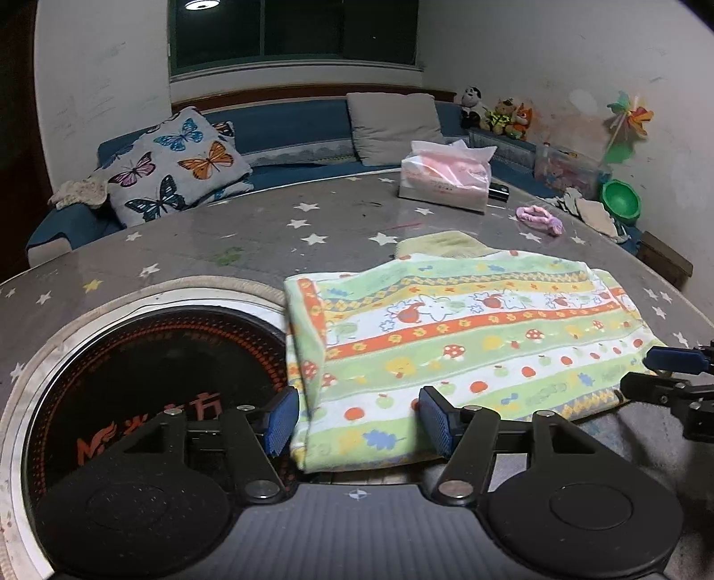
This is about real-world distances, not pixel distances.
Give an estimate of the distance between the point at (94, 225) and the point at (297, 298).
Answer:
Roughly 126.0 cm.
Between the point at (373, 366) and the point at (334, 173), which is at greater depth?
Answer:
The point at (334, 173).
From this vantage point, how far off is the point at (117, 124)?
Answer:
Roughly 113.4 cm.
Find the difference in distance from the camera, the point at (94, 225) versus the point at (416, 473).
Answer:
Roughly 79.1 cm.
